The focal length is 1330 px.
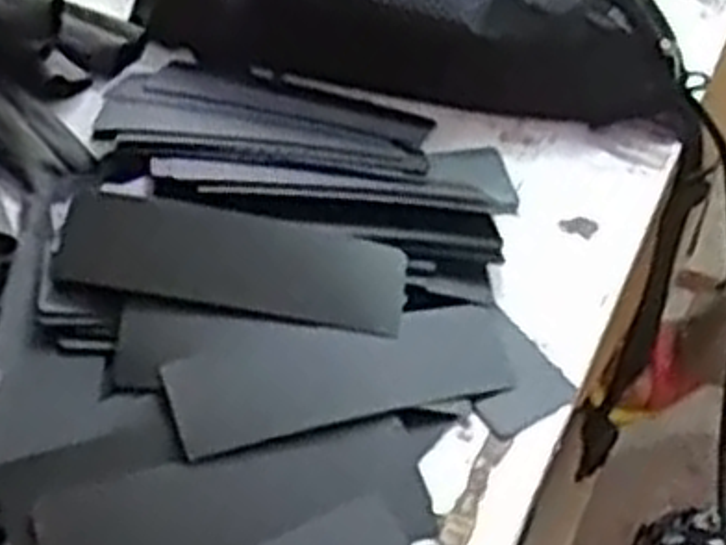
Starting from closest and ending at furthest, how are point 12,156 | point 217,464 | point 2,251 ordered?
point 217,464, point 2,251, point 12,156

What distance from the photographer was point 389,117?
0.702 m

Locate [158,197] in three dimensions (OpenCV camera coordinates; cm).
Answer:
(-9.0, -3.3, 59.9)

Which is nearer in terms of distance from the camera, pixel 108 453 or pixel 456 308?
pixel 108 453

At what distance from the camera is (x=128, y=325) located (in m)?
0.563

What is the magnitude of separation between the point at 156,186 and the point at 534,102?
219 millimetres

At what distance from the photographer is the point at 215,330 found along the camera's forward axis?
563 millimetres

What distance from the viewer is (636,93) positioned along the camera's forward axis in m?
0.711

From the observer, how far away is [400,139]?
0.676 metres

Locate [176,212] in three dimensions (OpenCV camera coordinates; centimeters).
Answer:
(-8.2, -2.7, 59.6)

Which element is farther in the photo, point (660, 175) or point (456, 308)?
point (660, 175)

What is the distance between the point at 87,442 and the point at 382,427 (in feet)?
0.391

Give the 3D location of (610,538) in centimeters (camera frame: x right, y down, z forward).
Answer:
(28.5, 30.6, 151.5)

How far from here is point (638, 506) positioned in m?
1.526

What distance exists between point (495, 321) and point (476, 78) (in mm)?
159

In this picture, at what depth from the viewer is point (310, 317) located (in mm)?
582

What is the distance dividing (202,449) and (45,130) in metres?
0.219

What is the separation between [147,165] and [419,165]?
0.434 ft

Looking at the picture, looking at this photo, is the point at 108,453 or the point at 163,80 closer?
the point at 108,453

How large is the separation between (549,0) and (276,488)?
1.024ft

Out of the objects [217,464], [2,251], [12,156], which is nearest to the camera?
[217,464]

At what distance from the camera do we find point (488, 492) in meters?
0.550

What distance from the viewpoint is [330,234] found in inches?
23.68
